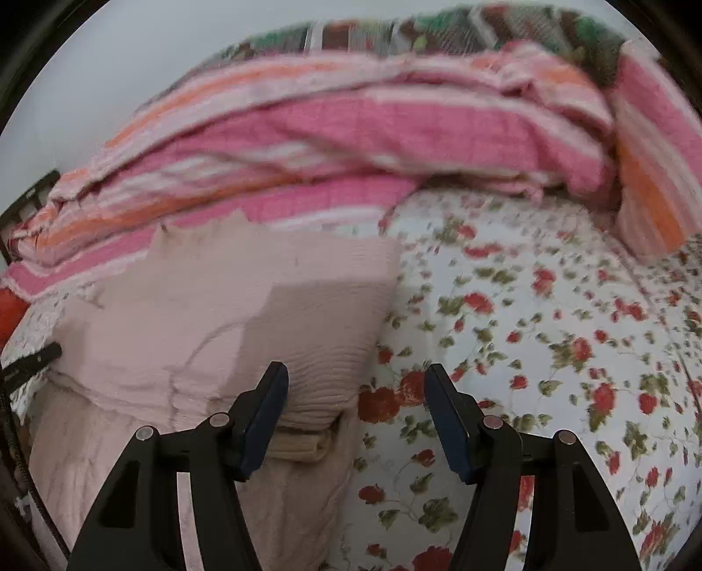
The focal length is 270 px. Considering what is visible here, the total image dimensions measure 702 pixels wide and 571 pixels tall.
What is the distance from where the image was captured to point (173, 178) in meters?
0.281

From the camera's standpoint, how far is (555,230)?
22.8cm

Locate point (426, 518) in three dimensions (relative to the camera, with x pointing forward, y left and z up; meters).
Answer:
(0.080, -0.028, -0.089)

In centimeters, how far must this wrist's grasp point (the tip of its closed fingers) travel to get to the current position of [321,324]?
3.5

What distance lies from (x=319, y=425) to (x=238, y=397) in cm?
3.8

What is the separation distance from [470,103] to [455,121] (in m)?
0.032

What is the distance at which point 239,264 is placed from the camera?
218 mm

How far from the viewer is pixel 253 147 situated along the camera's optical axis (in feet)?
0.847

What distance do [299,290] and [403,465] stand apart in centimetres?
12.2

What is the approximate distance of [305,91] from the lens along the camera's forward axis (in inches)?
9.05

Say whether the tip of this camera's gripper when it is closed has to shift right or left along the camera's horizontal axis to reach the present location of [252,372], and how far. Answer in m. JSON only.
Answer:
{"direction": "left", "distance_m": 0.054}

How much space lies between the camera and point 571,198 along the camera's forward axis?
0.283 metres

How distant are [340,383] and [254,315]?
77 millimetres

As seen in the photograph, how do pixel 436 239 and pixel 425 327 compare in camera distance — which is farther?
pixel 436 239

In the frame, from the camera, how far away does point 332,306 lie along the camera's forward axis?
15.7cm

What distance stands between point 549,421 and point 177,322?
0.243 meters

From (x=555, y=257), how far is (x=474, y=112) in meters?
0.172

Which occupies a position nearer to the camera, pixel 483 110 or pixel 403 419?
pixel 403 419

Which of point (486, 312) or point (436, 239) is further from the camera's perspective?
point (436, 239)

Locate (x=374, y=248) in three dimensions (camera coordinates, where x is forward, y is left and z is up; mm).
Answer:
(194, -13, 37)

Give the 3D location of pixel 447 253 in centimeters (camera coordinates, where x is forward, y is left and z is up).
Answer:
(21.4, -7.6, 3.8)

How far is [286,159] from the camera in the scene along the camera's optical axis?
27.0 centimetres

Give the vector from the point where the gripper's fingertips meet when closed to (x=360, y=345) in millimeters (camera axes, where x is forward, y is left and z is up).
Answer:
(7, -1, 13)

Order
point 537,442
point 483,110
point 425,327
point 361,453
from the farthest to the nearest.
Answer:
point 483,110
point 425,327
point 361,453
point 537,442

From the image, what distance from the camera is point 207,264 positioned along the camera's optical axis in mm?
229

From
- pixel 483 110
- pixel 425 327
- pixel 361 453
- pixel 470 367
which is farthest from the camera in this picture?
pixel 483 110

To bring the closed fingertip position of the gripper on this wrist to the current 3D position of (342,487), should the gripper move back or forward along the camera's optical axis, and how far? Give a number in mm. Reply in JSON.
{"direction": "back", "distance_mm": 35}
